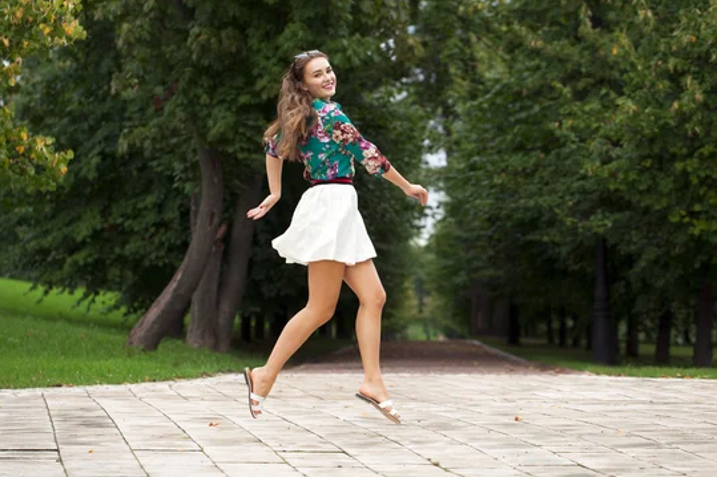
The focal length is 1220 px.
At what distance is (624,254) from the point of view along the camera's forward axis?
26.5 metres

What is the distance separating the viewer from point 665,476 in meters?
6.56

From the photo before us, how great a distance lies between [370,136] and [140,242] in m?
5.75

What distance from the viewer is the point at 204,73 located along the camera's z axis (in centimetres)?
1978

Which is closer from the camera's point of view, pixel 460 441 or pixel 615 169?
pixel 460 441

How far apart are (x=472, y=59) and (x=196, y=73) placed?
1183cm

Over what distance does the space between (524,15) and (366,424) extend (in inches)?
868

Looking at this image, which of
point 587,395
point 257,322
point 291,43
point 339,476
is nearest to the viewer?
point 339,476

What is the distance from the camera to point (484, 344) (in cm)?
4055

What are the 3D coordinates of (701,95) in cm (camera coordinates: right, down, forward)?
(575, -241, 2054)

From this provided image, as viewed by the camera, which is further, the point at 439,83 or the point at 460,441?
the point at 439,83

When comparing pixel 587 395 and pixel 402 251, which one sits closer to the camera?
pixel 587 395

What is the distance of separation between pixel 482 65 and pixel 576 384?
15133 millimetres

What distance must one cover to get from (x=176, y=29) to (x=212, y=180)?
8.78 feet

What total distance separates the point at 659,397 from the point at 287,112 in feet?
18.5

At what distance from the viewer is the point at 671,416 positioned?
32.4 ft

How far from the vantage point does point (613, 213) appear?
2531 centimetres

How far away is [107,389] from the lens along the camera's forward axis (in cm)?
1189

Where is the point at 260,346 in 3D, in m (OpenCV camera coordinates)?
(-2.66, 2.92, 33.09)

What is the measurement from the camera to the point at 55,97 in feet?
93.1

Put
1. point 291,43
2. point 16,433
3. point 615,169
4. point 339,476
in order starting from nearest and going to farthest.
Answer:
point 339,476, point 16,433, point 291,43, point 615,169

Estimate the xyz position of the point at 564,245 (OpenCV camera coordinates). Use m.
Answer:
(4.69, 0.15, 27.87)

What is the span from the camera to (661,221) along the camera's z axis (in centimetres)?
2372
